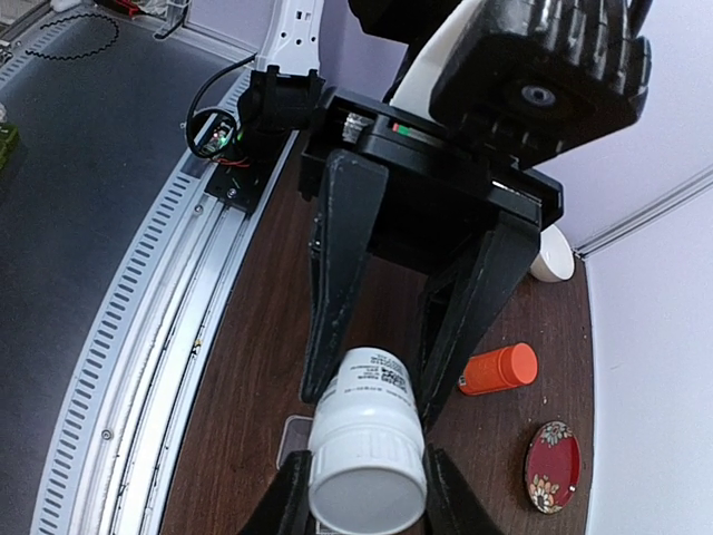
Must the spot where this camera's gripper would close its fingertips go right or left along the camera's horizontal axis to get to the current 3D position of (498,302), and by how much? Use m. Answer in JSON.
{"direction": "right", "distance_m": 0.042}

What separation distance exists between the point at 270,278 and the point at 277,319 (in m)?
0.050

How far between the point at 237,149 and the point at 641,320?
2.662ft

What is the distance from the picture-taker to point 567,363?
62.9 cm

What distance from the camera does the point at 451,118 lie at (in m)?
0.085

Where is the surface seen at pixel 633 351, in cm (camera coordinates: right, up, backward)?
(55.9, -17.9, -62.7)

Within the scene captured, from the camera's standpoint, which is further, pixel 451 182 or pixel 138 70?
pixel 138 70

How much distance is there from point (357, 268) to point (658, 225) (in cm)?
87.0

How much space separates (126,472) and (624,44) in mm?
432

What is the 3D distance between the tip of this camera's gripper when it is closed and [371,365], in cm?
3.1

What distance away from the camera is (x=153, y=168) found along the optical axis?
0.411 metres

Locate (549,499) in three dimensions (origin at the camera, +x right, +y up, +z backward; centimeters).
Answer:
(30.5, -38.2, -47.9)

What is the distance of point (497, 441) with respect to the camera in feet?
1.609

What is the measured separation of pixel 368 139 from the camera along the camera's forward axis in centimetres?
11.7

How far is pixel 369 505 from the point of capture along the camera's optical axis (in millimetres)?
75

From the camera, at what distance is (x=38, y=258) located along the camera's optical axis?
308 millimetres

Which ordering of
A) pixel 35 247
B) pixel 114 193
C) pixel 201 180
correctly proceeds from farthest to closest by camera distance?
pixel 201 180 > pixel 114 193 > pixel 35 247

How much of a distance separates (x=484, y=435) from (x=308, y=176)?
47.9 centimetres

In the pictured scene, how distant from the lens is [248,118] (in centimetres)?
38.5

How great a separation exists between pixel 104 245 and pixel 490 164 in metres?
0.400

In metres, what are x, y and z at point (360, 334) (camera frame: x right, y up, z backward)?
(-0.002, -0.086, -0.461)

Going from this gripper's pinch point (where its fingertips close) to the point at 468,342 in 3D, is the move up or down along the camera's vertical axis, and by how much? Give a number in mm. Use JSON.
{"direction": "up", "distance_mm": 30}

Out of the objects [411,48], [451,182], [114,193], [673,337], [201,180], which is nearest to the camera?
[451,182]

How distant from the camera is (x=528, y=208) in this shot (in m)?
0.121

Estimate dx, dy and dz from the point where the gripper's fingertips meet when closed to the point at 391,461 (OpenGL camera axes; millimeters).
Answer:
(5, 11, 17)

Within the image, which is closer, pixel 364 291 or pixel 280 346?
pixel 280 346

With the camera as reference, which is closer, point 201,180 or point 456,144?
point 456,144
